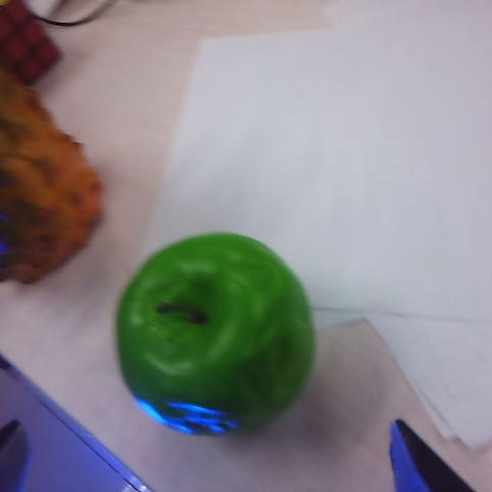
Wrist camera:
Q: How far does the camera sit from the pineapple @ (9, 196)?
A: Around 21.5 cm
Q: What's the distance to the apple @ (214, 329) from the camera position?
A: Around 16.5 cm
Q: Planning a pinch grasp: is the apple @ (214, 329) narrower than the 5 cm finger gap? (Y/N)
A: N
